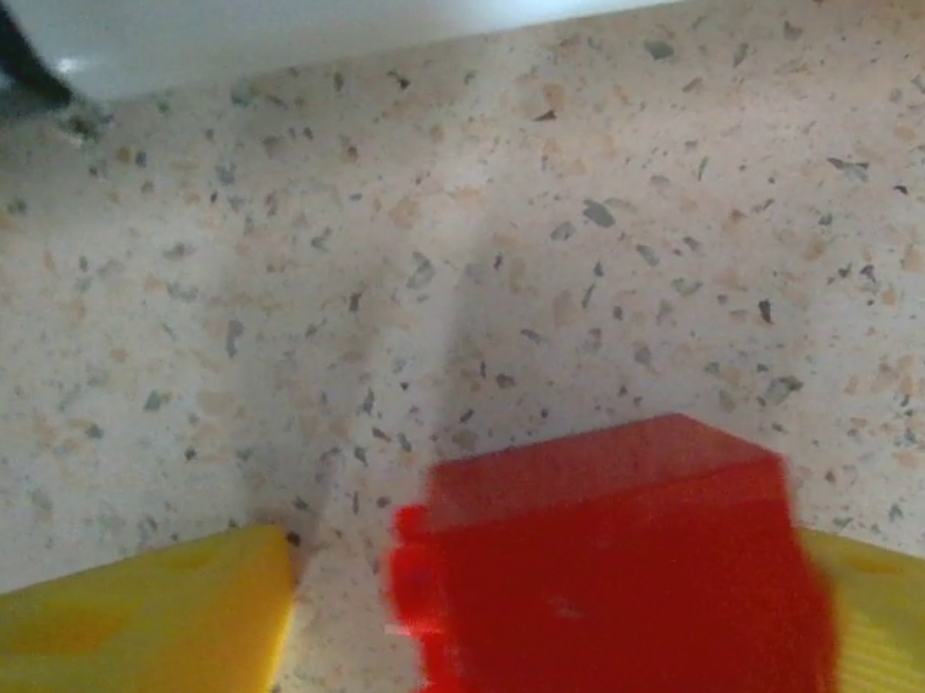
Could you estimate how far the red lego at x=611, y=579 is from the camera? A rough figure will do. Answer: roughly 7 centimetres
